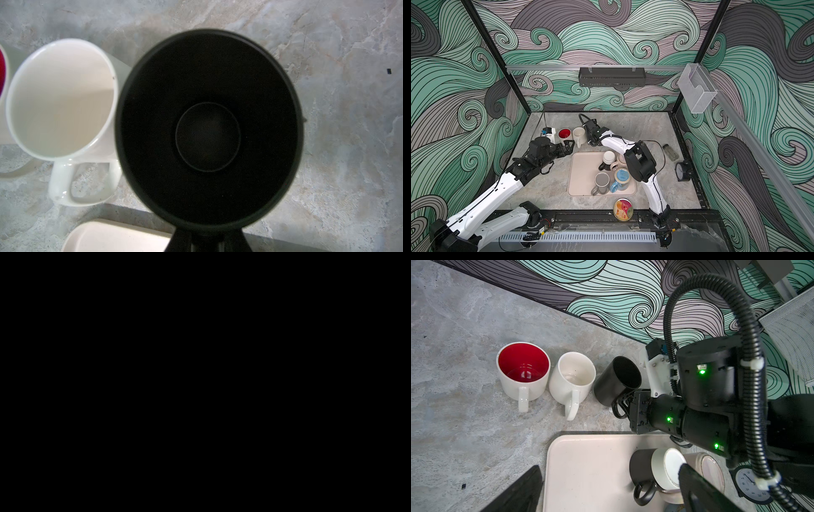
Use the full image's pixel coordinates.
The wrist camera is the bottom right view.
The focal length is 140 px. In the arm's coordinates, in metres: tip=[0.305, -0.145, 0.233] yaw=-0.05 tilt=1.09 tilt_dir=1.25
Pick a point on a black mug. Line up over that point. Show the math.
Black mug: pixel (616, 382)
Going straight down, the gripper lands at: (554, 480)
Offset right in the picture ≈ 0.075 m
Offset up in the picture ≈ 0.162 m
Picture right, in the arm's axes = (cos(yaw), sin(yaw)) = (cos(-0.05), sin(-0.05)) = (0.999, -0.050)
Picture up, in the arm's axes = (-sin(yaw), cos(yaw)) = (0.050, 0.999)
Move = offset right × picture right + offset up × picture up = 0.075 × (0.999, -0.050) + 0.162 × (0.050, 0.999) = (0.083, 0.158) m
Target = tip + move = (0.305, -0.145) + (0.083, 0.158) = (0.388, 0.013) m
Distance to move = √(0.083² + 0.158²) = 0.178 m
Lined up before moving (within 0.02 m)? 0.178 ≥ 0.02, so no
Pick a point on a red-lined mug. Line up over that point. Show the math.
Red-lined mug: pixel (523, 369)
Going straight down, the gripper lands at: (554, 480)
Offset right in the picture ≈ -0.104 m
Offset up in the picture ≈ 0.193 m
Picture right, in the arm's axes = (cos(yaw), sin(yaw)) = (cos(-0.05), sin(-0.05)) = (0.999, -0.050)
Picture up, in the arm's axes = (-sin(yaw), cos(yaw)) = (0.050, 0.999)
Move = offset right × picture right + offset up × picture up = -0.104 × (0.999, -0.050) + 0.193 × (0.050, 0.999) = (-0.094, 0.198) m
Target = tip + move = (0.305, -0.145) + (-0.094, 0.198) = (0.211, 0.053) m
Distance to move = √((-0.094)² + 0.198²) = 0.219 m
Lined up before moving (within 0.02 m)? 0.219 ≥ 0.02, so no
